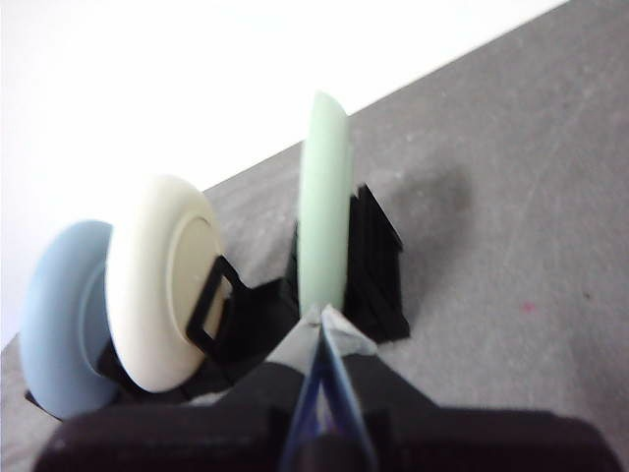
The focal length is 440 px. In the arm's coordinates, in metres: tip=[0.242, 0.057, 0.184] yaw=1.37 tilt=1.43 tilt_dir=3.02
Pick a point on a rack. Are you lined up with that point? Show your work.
Rack: at (378, 276)
Spot straight below the gripper: below the picture
Error right in the picture ≈ -0.014 m
Error up in the picture ≈ 0.179 m
Picture right, in the arm's axes = (cos(yaw), sin(yaw)) = (cos(1.37), sin(1.37)) = (0.199, 0.980)
Picture up, in the arm's axes = (-sin(yaw), cos(yaw)) = (-0.980, 0.199)
Move = error right × picture right + error up × picture up = -0.014 × (0.199, 0.980) + 0.179 × (-0.980, 0.199) = (-0.178, 0.022) m
New position = tip + move = (0.242, 0.057) + (-0.178, 0.022) = (0.064, 0.079) m
Distance to move = √((-0.178)² + 0.022²) = 0.179 m
Lined up (within 0.02 m)? 0.179 ≥ 0.02, so no
